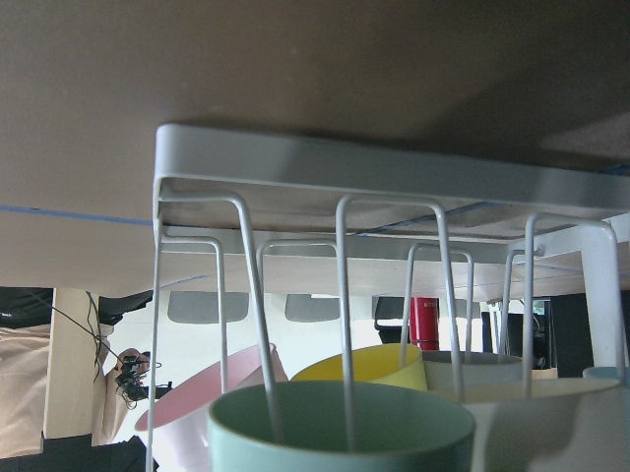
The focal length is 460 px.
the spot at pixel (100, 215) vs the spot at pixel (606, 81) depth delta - 11 centimeters
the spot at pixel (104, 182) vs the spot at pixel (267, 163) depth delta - 4 centimeters
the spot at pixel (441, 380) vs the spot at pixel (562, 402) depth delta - 10 centimeters
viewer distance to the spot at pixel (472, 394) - 18 centimeters
